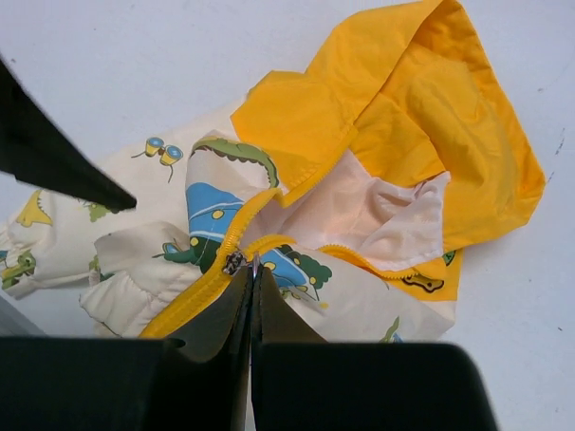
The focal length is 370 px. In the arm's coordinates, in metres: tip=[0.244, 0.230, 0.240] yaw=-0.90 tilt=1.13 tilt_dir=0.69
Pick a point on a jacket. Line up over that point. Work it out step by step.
Jacket: pixel (347, 190)
Spot straight below the gripper: (273, 306)
Offset right in the picture ≈ 0.076 m
Offset up in the picture ≈ 0.116 m
Picture right, in the arm's axes = (cos(yaw), sin(yaw)) = (cos(-0.90), sin(-0.90)) = (0.622, -0.783)
Picture up, in the arm's axes = (-sin(yaw), cos(yaw)) = (0.783, 0.622)
Move = offset right × picture right + offset up × picture up = 0.076 × (0.622, -0.783) + 0.116 × (0.783, 0.622) = (0.138, 0.013) m
New position = tip + move = (0.244, 0.230) + (0.138, 0.013) = (0.382, 0.243) m
Length of the move = √(0.138² + 0.013²) = 0.139 m
Lined up before the move (within 0.02 m)? 0.139 ≥ 0.02, so no
